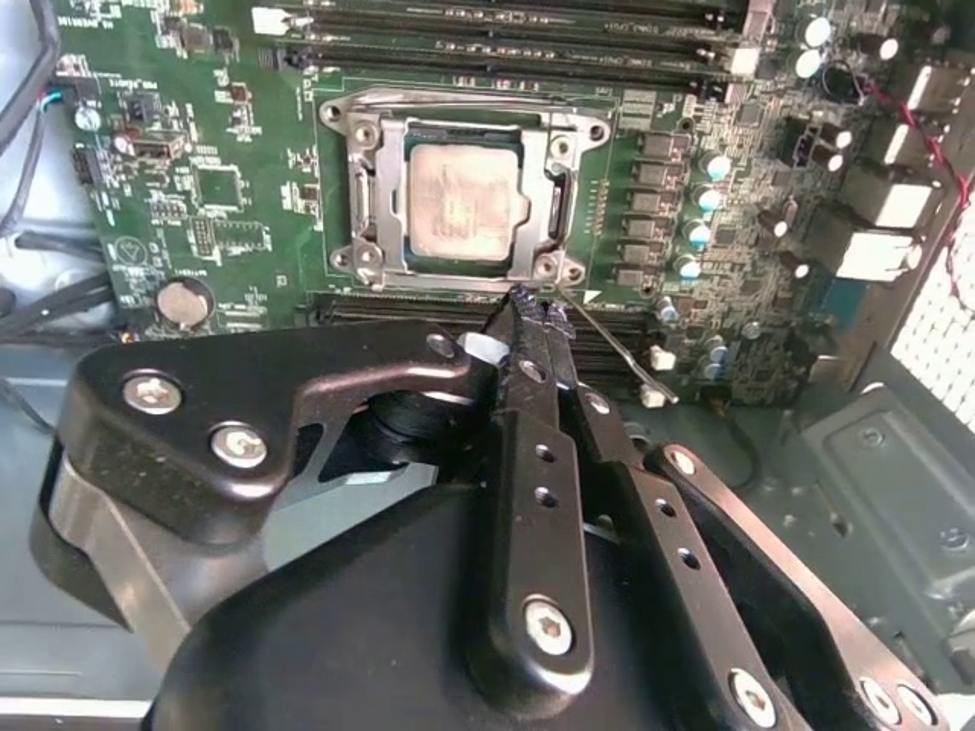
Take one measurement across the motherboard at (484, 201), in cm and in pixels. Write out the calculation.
True size ≈ 30.5 cm
Edge pixels: (92, 201), (936, 201)
Size in pixels = 936 - 92 = 844 px
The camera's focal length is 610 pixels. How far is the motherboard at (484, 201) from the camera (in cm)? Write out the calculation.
Depth = focal length · true size / size in pixels = 610 · 30.5 / 844 = 22.0 cm
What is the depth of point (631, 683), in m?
0.068
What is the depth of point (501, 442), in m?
0.092
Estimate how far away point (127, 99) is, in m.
0.209
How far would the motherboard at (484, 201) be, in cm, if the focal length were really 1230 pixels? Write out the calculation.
Depth = focal length · true size / size in pixels = 1230 · 30.5 / 844 = 44.4 cm
